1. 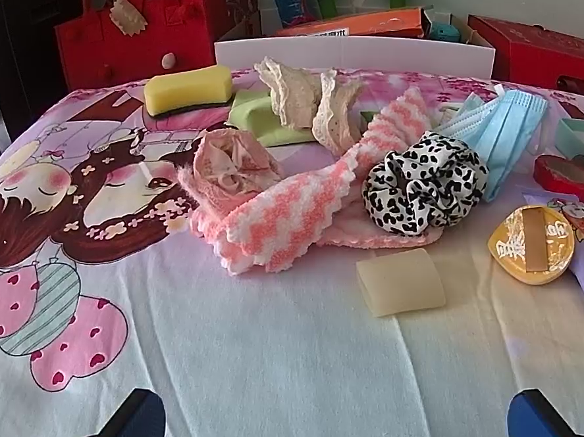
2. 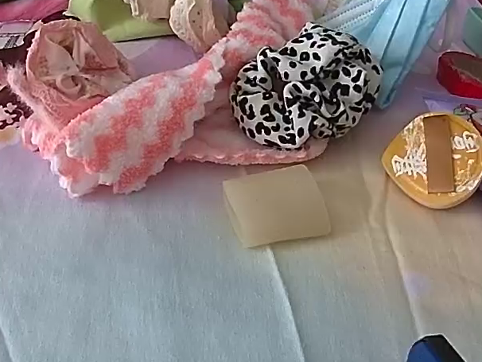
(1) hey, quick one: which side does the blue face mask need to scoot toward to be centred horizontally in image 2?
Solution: left
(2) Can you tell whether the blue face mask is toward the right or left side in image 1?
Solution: right
